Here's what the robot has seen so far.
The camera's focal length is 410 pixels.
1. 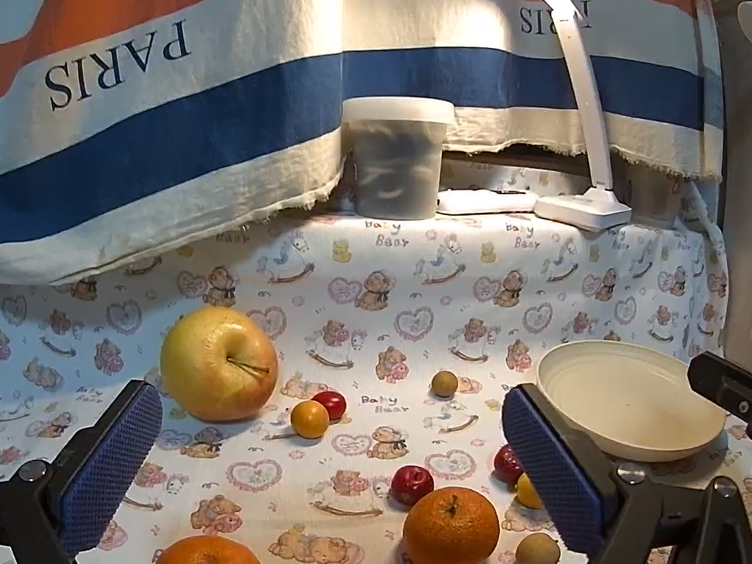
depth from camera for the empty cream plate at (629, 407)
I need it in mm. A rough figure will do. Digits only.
271

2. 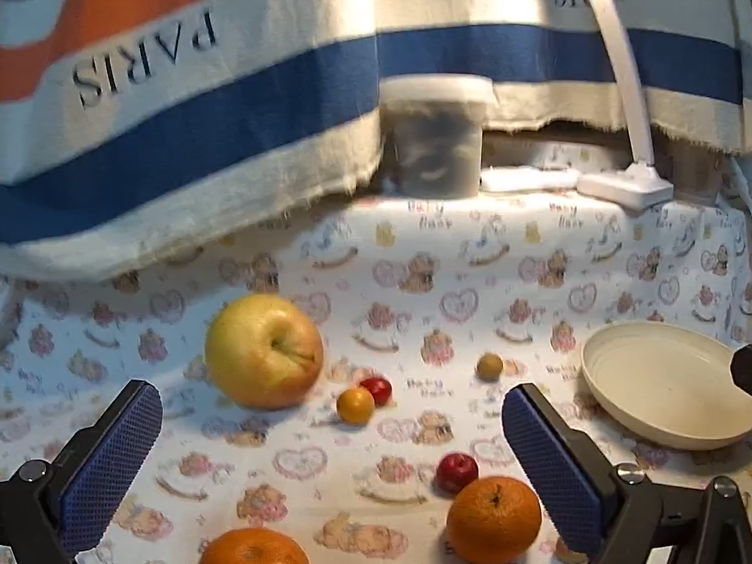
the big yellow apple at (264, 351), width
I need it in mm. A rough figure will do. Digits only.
88

